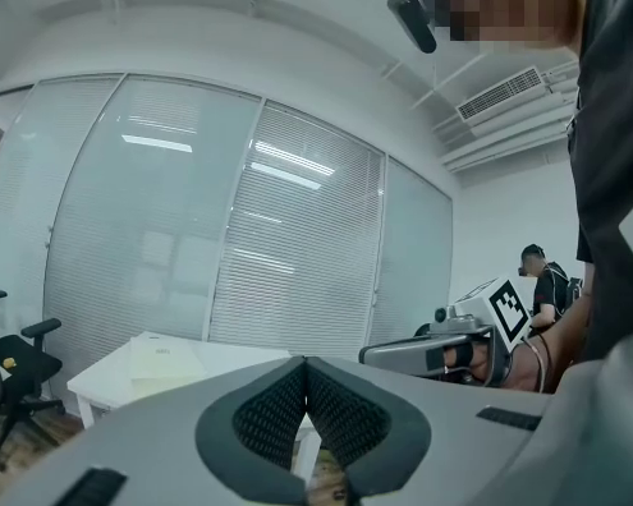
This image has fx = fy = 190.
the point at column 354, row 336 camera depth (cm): 125.3
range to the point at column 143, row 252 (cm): 77.5
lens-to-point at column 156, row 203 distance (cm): 82.0
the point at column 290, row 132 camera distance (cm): 118.9
